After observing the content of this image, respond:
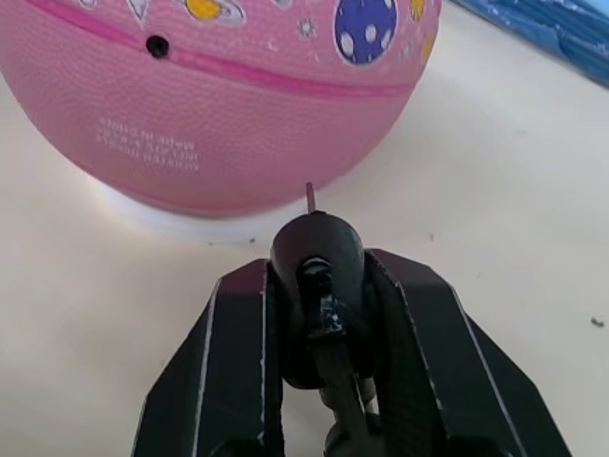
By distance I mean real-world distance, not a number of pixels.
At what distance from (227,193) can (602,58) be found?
1.173 ft

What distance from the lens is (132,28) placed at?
0.14m

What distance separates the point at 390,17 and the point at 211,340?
129mm

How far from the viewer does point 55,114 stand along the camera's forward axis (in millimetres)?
165

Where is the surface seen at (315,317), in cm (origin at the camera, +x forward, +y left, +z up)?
(8.1, -0.2, -1.3)

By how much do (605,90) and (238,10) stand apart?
0.40 metres

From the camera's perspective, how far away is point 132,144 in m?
0.16

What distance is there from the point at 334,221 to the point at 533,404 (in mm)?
43

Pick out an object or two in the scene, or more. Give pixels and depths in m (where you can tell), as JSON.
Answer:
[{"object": "tiny thin metal needle", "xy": [311, 197]}, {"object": "thin black flexible hose", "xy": [349, 426], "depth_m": 0.093}]

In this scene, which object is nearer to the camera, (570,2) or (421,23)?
(421,23)

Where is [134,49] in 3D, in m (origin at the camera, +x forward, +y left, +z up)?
(0.144, 0.045, 0.047)

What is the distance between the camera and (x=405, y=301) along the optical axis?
3.05 inches

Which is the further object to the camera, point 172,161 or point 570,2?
point 570,2

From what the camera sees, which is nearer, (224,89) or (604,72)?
(224,89)

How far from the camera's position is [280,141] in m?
0.17

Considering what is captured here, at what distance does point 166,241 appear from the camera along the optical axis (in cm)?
24.6

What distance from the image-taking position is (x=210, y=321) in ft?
0.24

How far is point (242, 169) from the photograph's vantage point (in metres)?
0.17
